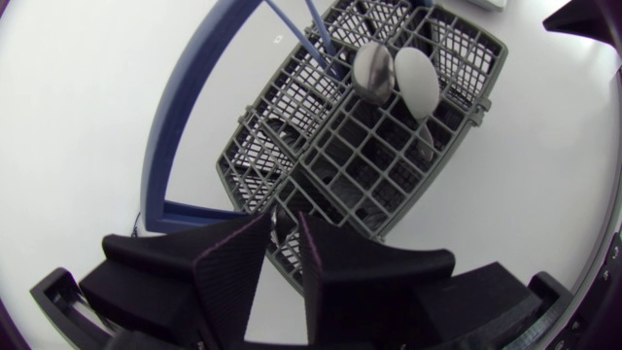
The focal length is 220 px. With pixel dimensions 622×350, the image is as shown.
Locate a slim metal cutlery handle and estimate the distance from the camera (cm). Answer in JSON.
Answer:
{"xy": [279, 231], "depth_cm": 14.3}

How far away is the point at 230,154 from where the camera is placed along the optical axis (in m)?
0.189

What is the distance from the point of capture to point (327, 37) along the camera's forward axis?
0.144 metres

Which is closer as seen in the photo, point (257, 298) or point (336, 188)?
point (336, 188)

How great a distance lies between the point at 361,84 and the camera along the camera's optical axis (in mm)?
111

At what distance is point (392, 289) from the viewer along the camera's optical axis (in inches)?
1.56

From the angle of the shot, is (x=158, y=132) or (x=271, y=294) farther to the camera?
(x=271, y=294)

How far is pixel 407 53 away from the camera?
8.3 centimetres

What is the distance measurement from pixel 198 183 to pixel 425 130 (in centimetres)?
42.4

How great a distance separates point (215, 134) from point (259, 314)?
0.339 metres

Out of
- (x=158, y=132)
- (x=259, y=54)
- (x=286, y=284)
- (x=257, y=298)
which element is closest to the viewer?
(x=158, y=132)

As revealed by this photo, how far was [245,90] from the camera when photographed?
38.9 centimetres

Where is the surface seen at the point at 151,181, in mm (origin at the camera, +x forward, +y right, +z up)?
(72, -59, -9)

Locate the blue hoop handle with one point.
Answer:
(169, 126)

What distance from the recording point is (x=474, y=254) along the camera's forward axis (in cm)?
15.6

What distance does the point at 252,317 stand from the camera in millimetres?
285

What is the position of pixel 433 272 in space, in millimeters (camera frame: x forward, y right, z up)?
(38, 30, -26)

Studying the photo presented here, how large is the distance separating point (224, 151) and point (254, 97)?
20.8 cm

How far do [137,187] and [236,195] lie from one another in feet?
2.176
